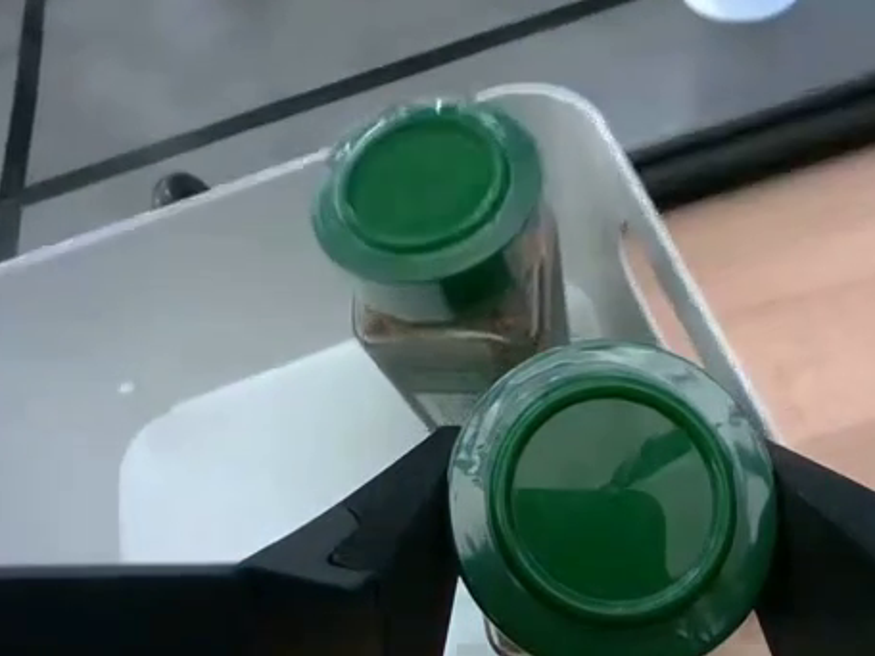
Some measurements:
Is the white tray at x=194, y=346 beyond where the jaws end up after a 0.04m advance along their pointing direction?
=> yes
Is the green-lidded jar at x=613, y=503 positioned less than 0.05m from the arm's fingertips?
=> yes
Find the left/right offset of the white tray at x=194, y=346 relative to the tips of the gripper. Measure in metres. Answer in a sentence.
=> It comes to 0.121m to the left.
